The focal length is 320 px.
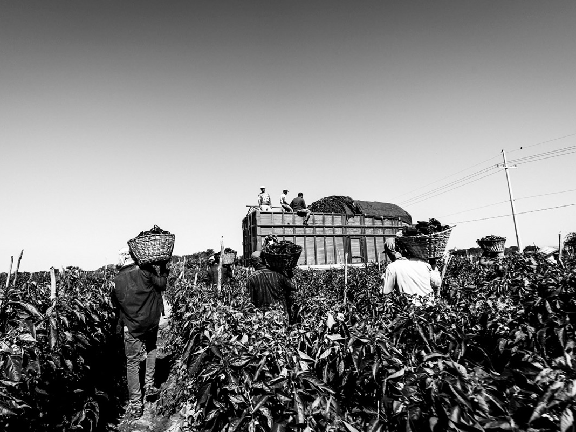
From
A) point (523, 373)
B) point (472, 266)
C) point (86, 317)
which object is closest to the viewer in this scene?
point (523, 373)

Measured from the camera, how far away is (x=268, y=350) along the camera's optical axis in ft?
6.01

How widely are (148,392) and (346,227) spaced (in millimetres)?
8583

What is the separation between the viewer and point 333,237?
11105 millimetres

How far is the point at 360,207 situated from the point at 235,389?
11.8m

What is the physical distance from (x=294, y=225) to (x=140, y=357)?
23.8ft

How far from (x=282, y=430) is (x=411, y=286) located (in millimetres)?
2674

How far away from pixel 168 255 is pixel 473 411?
11.2ft

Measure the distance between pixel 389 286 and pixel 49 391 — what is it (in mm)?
3513

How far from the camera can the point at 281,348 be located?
1.86 meters

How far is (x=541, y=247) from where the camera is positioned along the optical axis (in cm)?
938

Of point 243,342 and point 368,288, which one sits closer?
point 243,342

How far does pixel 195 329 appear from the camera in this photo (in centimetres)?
311

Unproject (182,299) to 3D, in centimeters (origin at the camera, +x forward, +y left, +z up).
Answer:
(687, 229, -181)

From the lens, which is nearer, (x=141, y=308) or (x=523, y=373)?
(x=523, y=373)

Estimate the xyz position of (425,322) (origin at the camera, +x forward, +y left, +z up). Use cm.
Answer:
(204, -86, -67)

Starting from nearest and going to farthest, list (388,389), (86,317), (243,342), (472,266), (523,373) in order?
(523,373) < (388,389) < (243,342) < (86,317) < (472,266)

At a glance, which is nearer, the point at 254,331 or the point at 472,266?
the point at 254,331

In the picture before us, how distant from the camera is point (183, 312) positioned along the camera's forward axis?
5.90 m

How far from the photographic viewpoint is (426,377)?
4.19 feet

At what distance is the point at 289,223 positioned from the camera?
34.5 ft

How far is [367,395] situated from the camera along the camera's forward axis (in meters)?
1.81

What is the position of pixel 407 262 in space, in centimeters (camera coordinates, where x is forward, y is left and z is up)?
(374, -136, -54)
